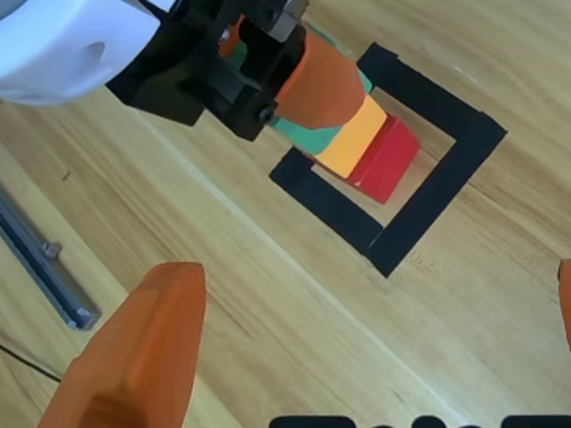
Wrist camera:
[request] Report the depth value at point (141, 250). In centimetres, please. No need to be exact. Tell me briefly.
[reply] Roughly 42 centimetres.
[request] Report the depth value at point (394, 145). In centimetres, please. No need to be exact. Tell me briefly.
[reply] Roughly 32 centimetres.
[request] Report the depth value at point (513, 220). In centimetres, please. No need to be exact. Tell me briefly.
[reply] Roughly 31 centimetres.
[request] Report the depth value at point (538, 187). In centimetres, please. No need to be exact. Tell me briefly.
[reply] Roughly 30 centimetres.
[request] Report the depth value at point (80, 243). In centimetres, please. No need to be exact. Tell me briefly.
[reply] Roughly 44 centimetres.
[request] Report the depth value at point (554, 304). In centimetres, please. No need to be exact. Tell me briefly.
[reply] Roughly 29 centimetres.
